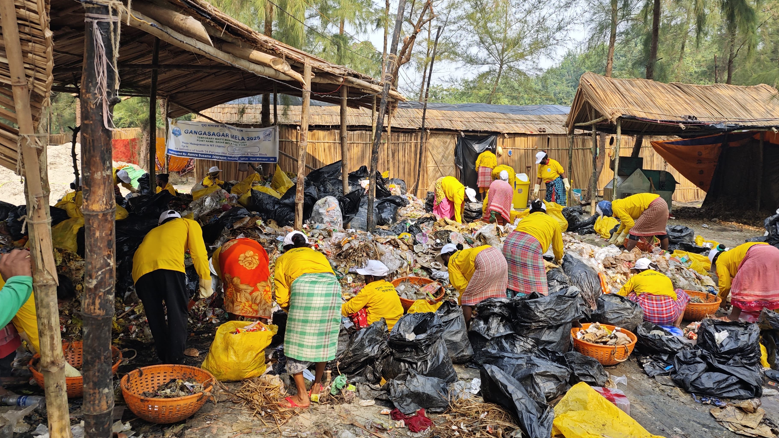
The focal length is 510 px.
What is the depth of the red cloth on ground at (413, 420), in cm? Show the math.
Edge pixels: (392, 419), (430, 419)
Real span ≈ 28.3 cm
Apparent span = 430 - 392 = 38 px
Distance = focal length × real span / apparent span = 510 × 28.3 / 38 = 379.8 cm
